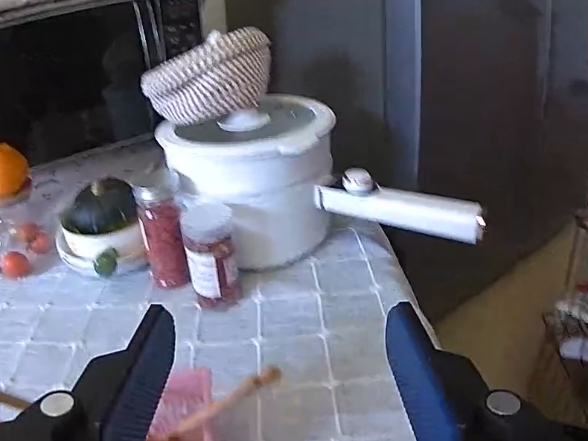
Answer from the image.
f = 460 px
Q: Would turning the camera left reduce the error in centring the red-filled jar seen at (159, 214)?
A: yes
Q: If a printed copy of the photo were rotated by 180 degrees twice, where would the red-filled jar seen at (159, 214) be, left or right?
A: left
